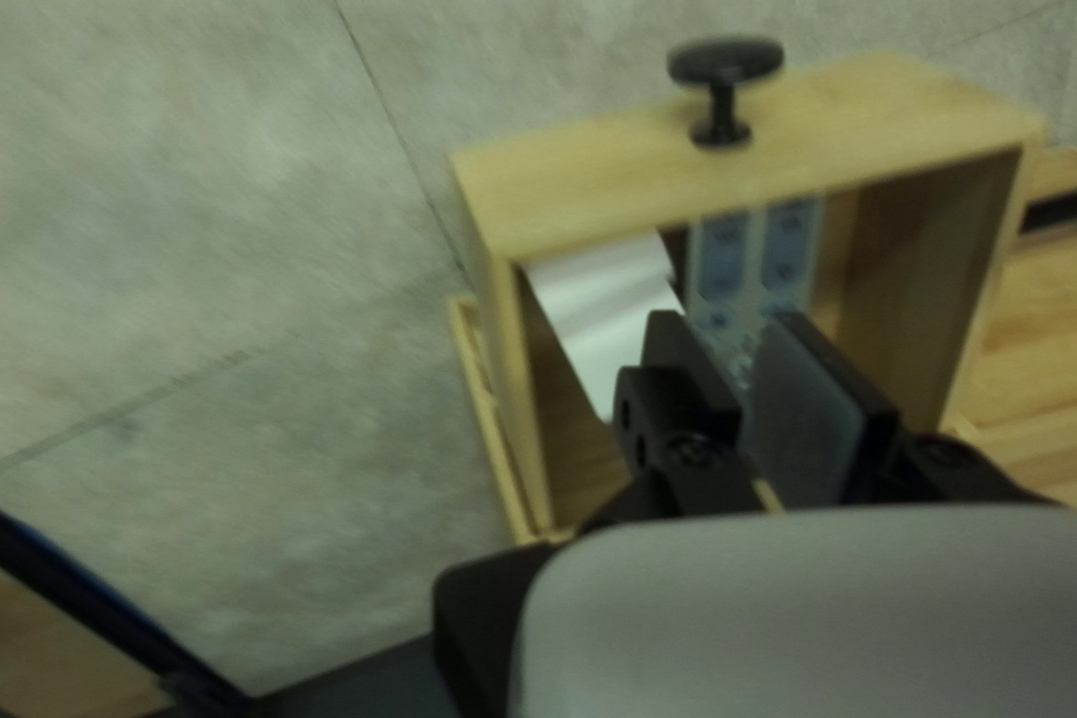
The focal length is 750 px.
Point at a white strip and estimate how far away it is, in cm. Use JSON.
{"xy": [609, 310], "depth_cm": 23.7}
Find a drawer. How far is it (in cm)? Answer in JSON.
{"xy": [722, 170], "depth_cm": 20.8}
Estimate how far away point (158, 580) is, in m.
0.50
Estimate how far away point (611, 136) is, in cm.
23.7
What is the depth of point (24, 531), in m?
0.45
